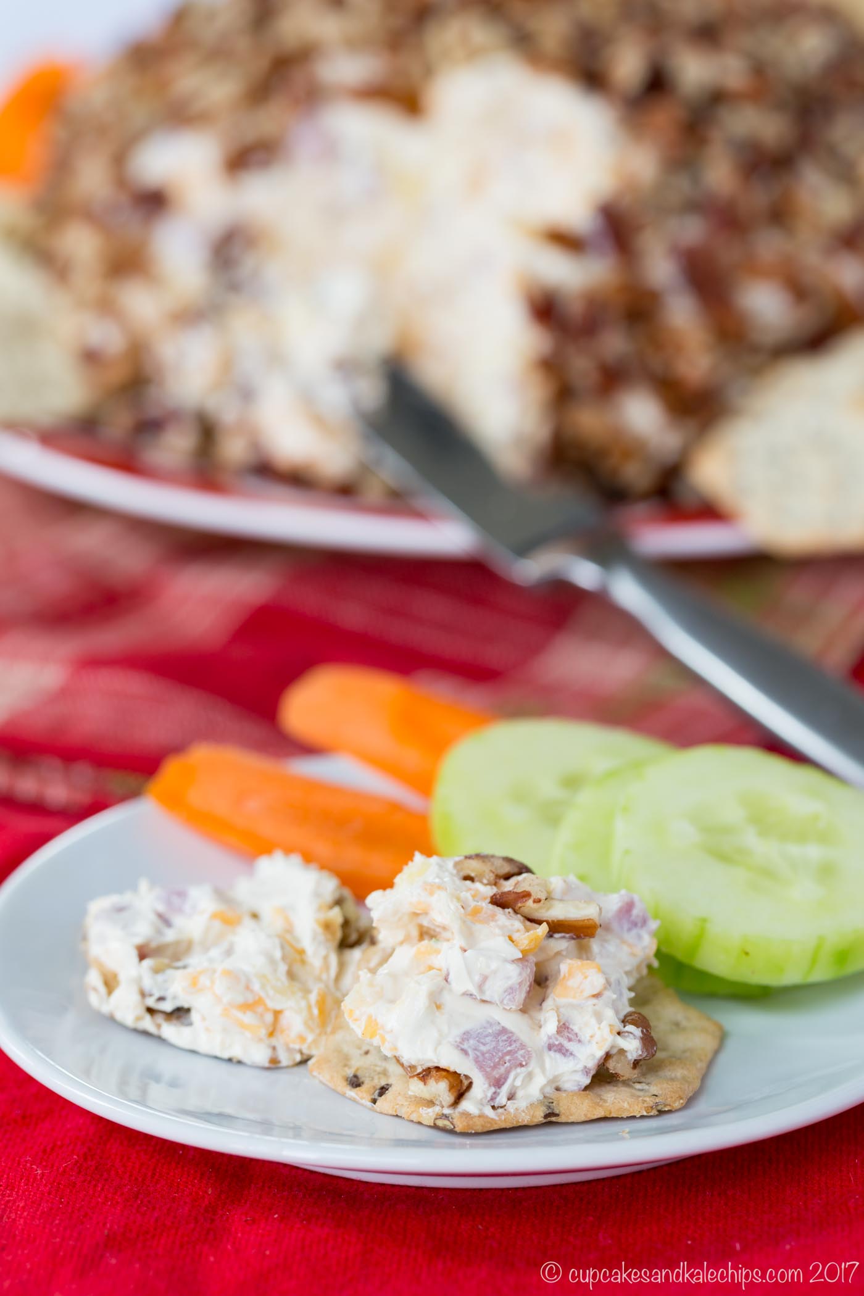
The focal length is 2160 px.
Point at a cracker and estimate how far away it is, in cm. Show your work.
Pixel: (590, 1104)
Edges: (318, 1077), (710, 1058)
Apparent span = sqrt((710 - 318)^2 + (1077 - 1058)^2) = 392 px
Real span ≈ 5.0 cm
Depth = focal length * real span / apparent span = 2160 * 5.0 / 392 = 27.6 cm
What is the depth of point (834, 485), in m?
0.500
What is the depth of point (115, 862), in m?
0.330
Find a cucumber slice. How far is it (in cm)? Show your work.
Pixel: (522, 784)
Edges: (431, 826), (649, 737)
Apparent span = sqrt((649 - 431)^2 + (826 - 737)^2) = 235 px
Real span ≈ 3.5 cm
Depth = focal length * real span / apparent span = 2160 * 3.5 / 235 = 32.2 cm
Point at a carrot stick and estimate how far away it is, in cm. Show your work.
Pixel: (290, 814)
Edges: (155, 775), (430, 853)
Apparent span = sqrt((430 - 155)^2 + (853 - 775)^2) = 286 px
Real span ≈ 4.5 cm
Depth = focal length * real span / apparent span = 2160 * 4.5 / 286 = 34.0 cm
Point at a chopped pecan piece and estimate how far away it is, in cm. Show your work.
Pixel: (550, 909)
Edges: (498, 890), (598, 926)
Apparent span = sqrt((598 - 498)^2 + (926 - 890)^2) = 106 px
Real span ≈ 1.4 cm
Depth = focal length * real span / apparent span = 2160 * 1.4 / 106 = 28.5 cm
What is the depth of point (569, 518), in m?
0.464
